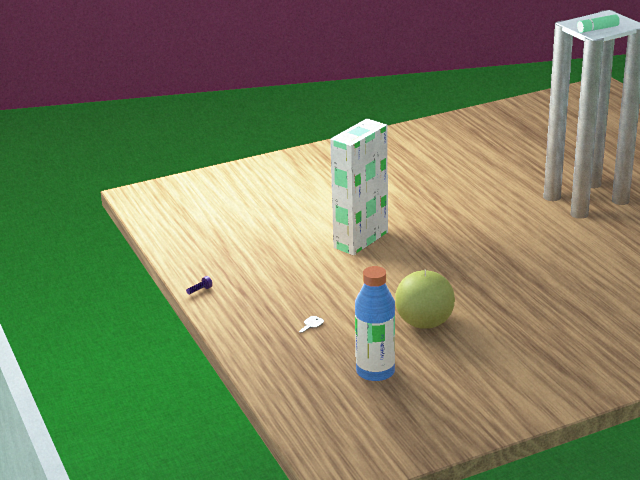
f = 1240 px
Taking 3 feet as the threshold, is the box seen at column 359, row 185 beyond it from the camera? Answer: yes
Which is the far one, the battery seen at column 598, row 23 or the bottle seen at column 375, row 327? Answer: the battery
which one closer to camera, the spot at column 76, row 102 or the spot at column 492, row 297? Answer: the spot at column 492, row 297
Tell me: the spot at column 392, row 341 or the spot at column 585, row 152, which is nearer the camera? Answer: the spot at column 392, row 341
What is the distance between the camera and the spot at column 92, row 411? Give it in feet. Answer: 9.3 feet
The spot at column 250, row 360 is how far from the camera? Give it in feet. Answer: 5.6 feet
